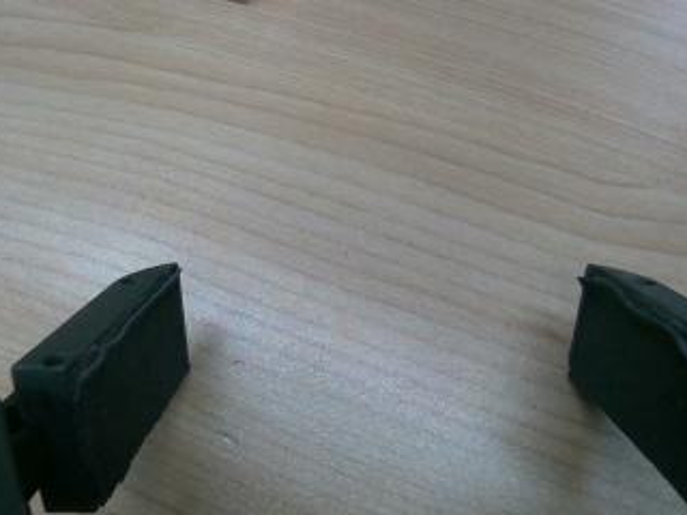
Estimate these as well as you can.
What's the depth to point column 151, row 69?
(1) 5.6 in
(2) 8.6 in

(1) 5.6 in

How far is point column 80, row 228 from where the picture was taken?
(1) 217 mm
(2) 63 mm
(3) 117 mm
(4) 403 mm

(3) 117 mm

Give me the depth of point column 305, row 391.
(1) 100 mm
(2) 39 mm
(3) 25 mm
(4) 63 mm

(1) 100 mm

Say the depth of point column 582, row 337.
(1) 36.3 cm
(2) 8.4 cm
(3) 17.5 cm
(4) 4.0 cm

(2) 8.4 cm

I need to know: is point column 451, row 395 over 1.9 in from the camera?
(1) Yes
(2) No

(1) Yes

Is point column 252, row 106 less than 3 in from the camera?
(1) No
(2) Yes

(1) No

